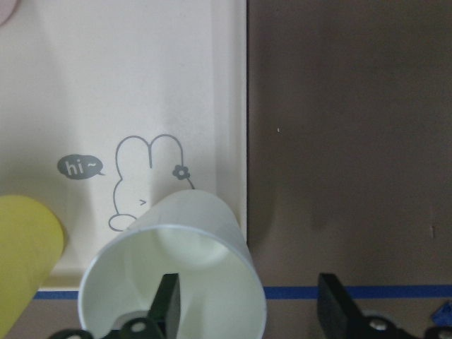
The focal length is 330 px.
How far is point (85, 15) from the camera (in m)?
0.18
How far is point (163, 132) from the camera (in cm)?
20.0
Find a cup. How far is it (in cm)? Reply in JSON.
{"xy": [231, 298], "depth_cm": 17.5}
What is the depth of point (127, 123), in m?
0.20
